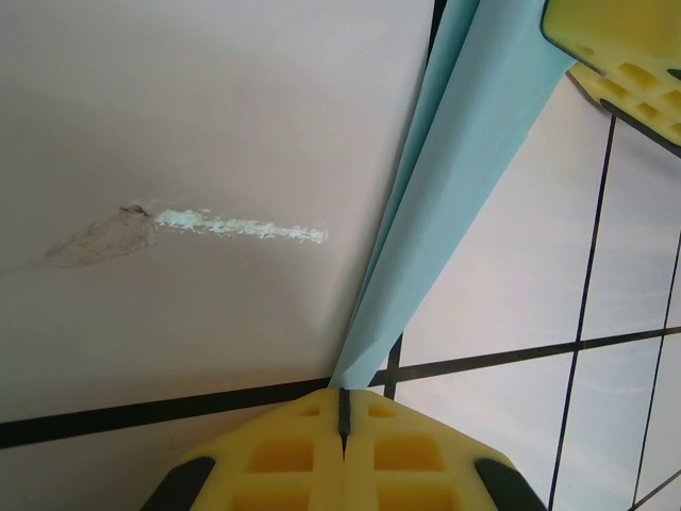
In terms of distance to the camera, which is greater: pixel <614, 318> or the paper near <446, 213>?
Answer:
pixel <614, 318>
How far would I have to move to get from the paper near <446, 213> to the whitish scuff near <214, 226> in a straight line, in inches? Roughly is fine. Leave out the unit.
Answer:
2
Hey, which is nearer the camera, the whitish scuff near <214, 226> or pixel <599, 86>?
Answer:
whitish scuff near <214, 226>
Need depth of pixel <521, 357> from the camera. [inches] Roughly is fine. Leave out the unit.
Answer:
6
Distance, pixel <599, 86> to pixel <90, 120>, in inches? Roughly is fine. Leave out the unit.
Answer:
5
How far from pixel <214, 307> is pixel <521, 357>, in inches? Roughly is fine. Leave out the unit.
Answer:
4
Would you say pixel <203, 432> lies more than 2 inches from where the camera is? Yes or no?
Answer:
Yes
